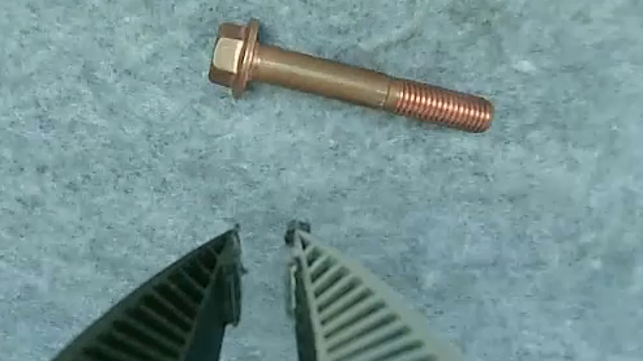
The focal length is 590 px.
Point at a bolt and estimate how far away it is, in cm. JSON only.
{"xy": [344, 78], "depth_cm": 15.3}
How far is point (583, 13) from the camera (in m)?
0.147
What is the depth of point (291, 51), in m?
0.153
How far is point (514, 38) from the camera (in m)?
0.151
